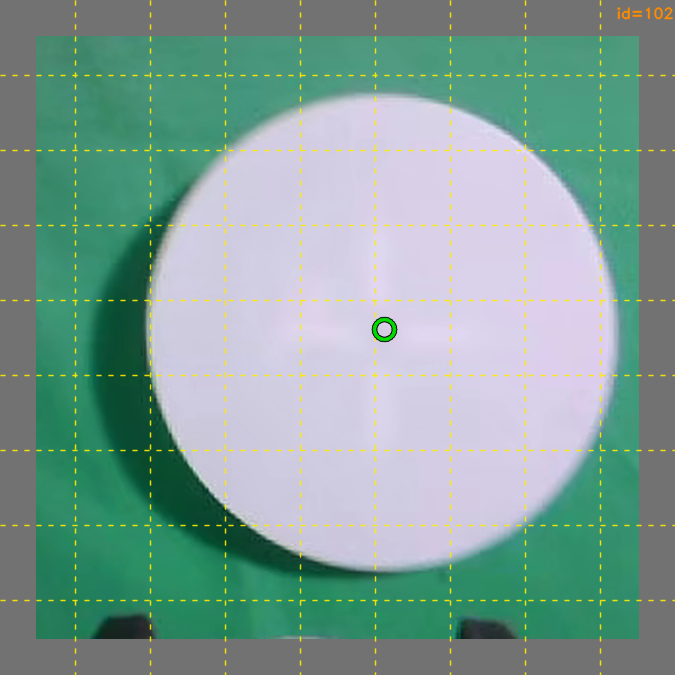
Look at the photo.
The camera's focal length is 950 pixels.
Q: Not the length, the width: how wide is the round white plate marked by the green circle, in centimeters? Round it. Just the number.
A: 12
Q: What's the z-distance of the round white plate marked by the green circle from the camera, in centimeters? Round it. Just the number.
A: 25
